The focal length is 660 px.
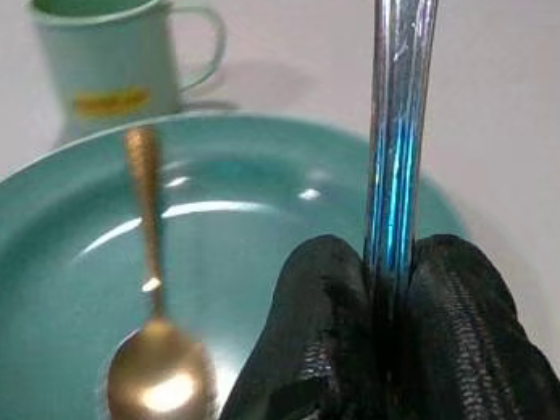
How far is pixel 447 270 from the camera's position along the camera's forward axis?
84mm

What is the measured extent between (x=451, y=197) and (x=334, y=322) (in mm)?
265

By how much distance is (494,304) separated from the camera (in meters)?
0.08

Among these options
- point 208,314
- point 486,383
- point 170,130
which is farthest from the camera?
point 170,130

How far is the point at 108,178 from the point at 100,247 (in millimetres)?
37

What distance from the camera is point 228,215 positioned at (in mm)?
312

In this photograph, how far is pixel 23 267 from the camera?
287 millimetres

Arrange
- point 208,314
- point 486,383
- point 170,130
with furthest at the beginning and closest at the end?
point 170,130, point 208,314, point 486,383

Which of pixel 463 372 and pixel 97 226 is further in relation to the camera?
pixel 97 226

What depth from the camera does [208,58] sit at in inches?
18.36

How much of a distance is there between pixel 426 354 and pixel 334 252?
0.02m

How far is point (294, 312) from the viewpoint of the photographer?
0.08m

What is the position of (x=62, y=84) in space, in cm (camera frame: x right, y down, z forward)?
(-12.0, -7.0, 37.4)

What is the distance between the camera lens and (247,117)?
33.9 centimetres

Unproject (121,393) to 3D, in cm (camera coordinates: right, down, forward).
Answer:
(-5.3, 6.2, 22.8)

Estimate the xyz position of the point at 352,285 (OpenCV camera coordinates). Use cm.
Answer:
(0.9, 1.0, 8.3)

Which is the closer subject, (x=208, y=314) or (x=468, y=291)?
(x=468, y=291)

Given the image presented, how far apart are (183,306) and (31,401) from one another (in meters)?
0.07

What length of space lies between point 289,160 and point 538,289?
131 millimetres

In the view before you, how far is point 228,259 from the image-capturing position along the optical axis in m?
0.29

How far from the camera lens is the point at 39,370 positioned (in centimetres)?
25.3

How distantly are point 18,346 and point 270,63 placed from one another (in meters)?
0.27

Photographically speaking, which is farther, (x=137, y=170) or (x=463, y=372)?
(x=137, y=170)
